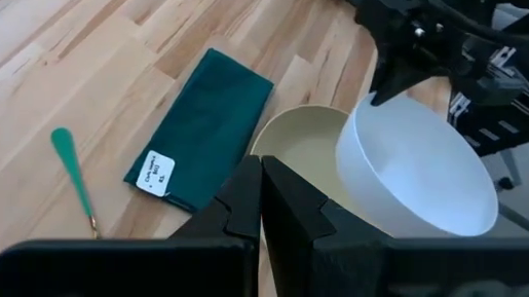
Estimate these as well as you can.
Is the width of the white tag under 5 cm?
Yes
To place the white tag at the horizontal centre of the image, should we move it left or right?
right
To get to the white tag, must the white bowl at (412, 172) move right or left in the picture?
left
